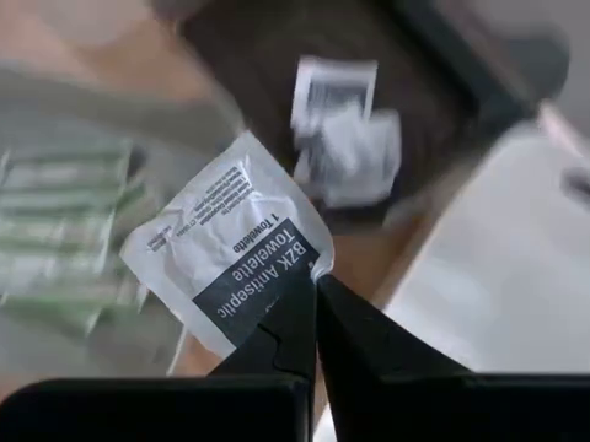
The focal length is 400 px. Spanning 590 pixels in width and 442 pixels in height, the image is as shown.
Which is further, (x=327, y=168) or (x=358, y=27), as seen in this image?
(x=358, y=27)

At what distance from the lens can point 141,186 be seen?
22.7 centimetres

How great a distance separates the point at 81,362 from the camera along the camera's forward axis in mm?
228

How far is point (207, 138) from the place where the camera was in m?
0.244

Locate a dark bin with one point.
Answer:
(287, 50)

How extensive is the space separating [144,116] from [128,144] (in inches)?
0.91

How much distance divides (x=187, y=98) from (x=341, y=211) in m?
0.122

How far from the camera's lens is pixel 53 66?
0.254m

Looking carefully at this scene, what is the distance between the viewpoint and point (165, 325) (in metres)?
0.230

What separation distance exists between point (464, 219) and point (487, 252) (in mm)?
24

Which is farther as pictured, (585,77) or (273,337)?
(585,77)

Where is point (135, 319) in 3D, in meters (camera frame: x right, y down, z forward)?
(-0.092, 0.057, 0.227)

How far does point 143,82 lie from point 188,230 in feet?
0.597

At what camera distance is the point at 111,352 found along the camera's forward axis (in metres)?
0.230

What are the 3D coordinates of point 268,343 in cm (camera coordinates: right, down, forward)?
(-0.5, 2.1, 6.7)

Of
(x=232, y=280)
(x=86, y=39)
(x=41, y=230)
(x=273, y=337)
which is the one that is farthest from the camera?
(x=86, y=39)

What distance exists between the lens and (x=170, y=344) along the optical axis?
0.232m

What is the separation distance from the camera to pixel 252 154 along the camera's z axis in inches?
4.58
